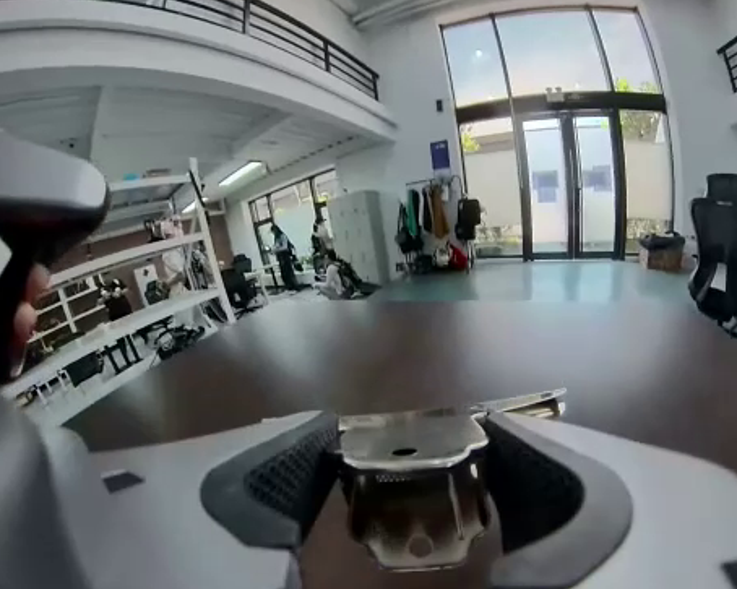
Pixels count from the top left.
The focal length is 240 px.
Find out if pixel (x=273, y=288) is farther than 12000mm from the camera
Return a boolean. False
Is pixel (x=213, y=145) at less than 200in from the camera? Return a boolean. True
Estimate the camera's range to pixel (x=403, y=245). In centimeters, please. Estimated at 401.0cm.
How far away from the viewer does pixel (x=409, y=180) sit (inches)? 150.7in or so.
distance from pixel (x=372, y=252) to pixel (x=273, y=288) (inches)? It comes to 120.5in.
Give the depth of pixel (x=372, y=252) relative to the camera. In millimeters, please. That's 4202mm.
